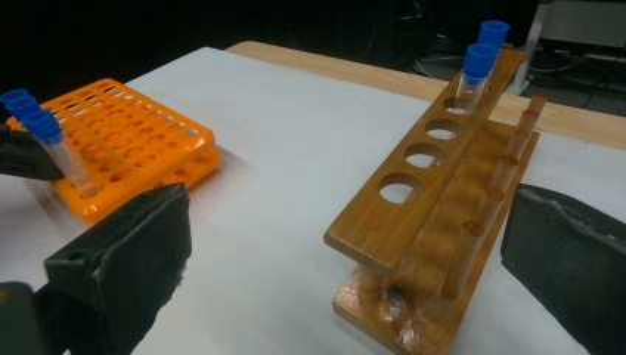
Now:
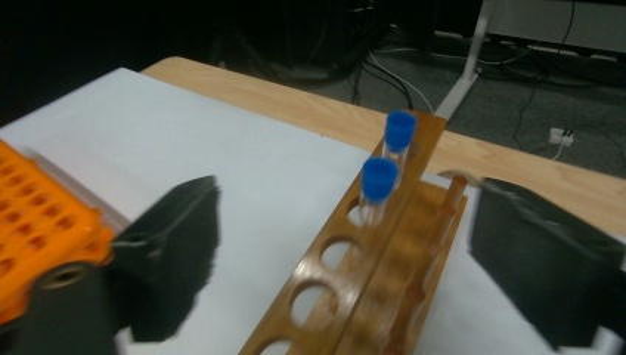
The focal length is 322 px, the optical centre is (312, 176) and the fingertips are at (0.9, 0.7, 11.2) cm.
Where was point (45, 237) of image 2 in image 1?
[174, 142]
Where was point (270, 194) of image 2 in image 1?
[349, 132]
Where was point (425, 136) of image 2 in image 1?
[506, 62]
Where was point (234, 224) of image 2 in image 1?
[318, 152]
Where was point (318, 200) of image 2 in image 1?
[393, 138]
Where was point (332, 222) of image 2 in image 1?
[431, 111]
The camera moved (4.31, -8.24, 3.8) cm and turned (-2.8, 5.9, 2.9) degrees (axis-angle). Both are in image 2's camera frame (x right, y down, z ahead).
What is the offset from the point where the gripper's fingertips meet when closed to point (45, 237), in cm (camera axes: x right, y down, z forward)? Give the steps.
Same point in image 1: (174, 142)
Lens distortion: small
Corrected for the turn = (174, 142) rotated by (2.8, -5.9, -2.9) degrees = (130, 132)
Parallax in y = 132 - 237 = -105 px
Pixels from centre = 132 - 176 = -44 px
Depth = (focal length * move down - pixels from centre * move ahead) / parallax = (322 * (-8.24) - (-44) * 3.8) / (-105) = (-2653.28 - (-167.2)) / (-105) = -2486.08 / (-105) = 23.7 cm
Right of the camera: about -19.9 cm
Down from the camera: about 4.5 cm
Offset = (right, down, depth) - fingertips = (-19.9, 4.5, 23.7) - (0.9, 0.7, 11.2) = (-20.8, 3.8, 12.5) cm
If I closed now, would that point be between the fingertips? no
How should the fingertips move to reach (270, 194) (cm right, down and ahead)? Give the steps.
Same point in image 1: (349, 132)
Lens distortion: small
Corrected for the turn = (349, 132) rotated by (2.8, -5.9, -2.9) degrees = (313, 115)
Parallax in y = 115 - 194 = -79 px
Pixels from centre = 115 - 176 = -61 px
Depth = (focal length * move down - pixels from centre * move ahead) / parallax = (322 * (-8.24) - (-61) * 3.8) / (-79) = (-2653.28 - (-231.8)) / (-79) = -2421.48 / (-79) = 30.7 cm
Right of the camera = (x - centre x) * depth / focal length = (270 - 312) * 30.7 / 322 = -4.0 cm
Down from the camera = (y - centre y) * depth / focal length = (194 - 176) * 30.7 / 322 = 1.7 cm
Offset = (right, down, depth) - fingertips = (-4.0, 1.7, 30.7) - (0.9, 0.7, 11.2) = (-4.9, 1.0, 19.5) cm
If I closed now, would that point be between the fingertips? no
